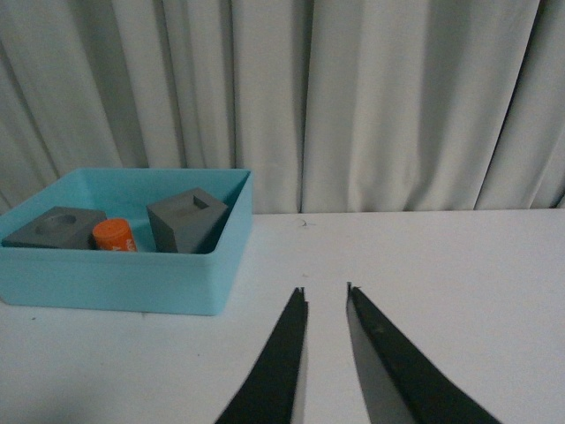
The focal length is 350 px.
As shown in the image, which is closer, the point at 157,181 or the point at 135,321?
the point at 135,321

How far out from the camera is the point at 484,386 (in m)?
0.360

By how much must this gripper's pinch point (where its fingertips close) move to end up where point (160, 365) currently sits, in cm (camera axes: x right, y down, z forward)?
(-14.4, 14.3, 28.7)

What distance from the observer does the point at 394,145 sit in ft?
1.926

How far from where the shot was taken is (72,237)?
0.460m

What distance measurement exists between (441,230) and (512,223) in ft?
0.450

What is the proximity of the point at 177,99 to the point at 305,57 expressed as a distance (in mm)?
211

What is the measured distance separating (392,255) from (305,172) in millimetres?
203

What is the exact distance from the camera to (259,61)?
1.661 ft

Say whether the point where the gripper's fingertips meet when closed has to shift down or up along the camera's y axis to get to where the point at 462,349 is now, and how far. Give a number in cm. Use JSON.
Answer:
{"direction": "down", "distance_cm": 13.0}

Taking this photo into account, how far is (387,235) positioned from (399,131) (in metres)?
0.174

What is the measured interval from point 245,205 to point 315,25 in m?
0.271

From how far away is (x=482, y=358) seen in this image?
389 millimetres

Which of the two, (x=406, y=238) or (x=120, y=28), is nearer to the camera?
(x=120, y=28)

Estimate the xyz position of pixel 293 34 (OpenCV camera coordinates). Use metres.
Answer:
(0.015, -0.261, 0.500)

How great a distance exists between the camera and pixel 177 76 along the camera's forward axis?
51.8 centimetres

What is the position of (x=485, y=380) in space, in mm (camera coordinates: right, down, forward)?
(214, 173, 366)

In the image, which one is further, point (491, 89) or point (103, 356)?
point (491, 89)

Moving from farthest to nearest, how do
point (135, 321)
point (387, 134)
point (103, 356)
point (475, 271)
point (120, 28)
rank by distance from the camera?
1. point (387, 134)
2. point (475, 271)
3. point (120, 28)
4. point (135, 321)
5. point (103, 356)

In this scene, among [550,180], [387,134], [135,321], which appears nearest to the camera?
[135,321]

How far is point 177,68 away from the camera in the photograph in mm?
512

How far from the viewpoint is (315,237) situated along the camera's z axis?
595mm

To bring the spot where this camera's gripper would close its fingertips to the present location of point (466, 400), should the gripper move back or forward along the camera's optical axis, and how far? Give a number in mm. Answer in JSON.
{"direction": "back", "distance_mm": 39}

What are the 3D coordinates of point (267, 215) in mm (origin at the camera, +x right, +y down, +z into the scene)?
(-28, -1, 657)

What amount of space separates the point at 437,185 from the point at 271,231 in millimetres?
309

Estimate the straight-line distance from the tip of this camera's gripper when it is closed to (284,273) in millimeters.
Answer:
422

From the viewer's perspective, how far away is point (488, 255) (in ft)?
1.792
